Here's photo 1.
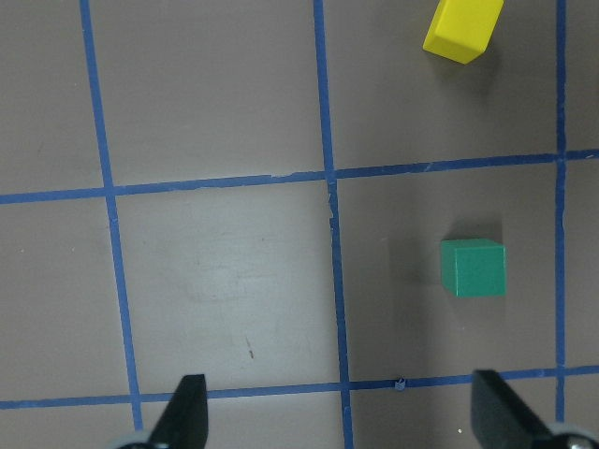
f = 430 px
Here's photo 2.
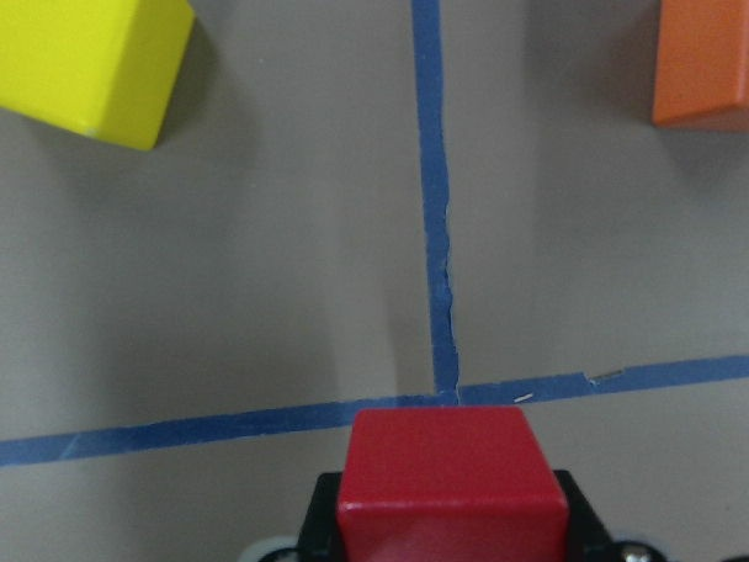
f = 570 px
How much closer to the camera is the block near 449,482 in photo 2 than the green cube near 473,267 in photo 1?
28.1 cm
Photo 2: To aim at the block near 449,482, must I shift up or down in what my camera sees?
Up
